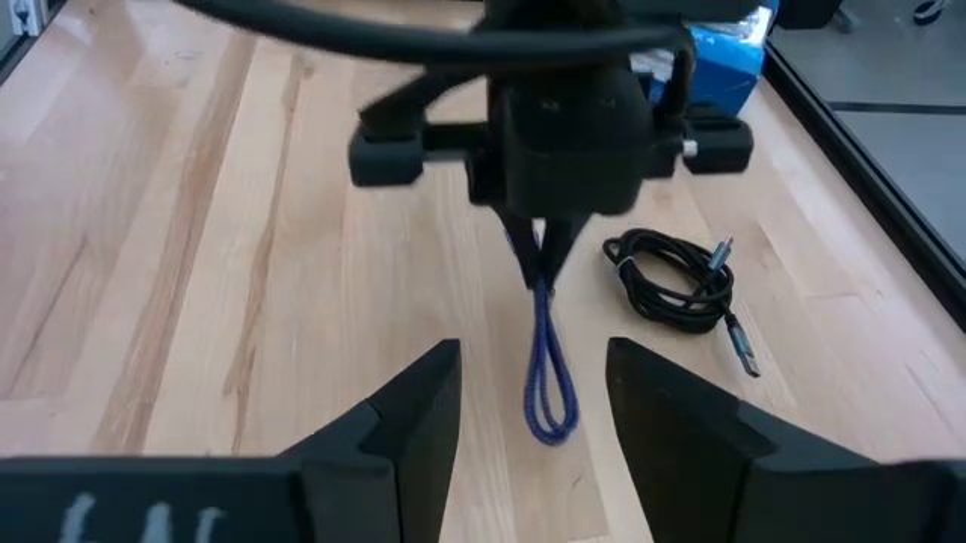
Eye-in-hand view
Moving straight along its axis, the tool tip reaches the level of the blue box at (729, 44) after 36.0cm.
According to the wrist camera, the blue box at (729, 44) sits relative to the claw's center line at 9.4cm up.
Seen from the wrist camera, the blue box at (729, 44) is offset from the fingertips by 20.2cm right.
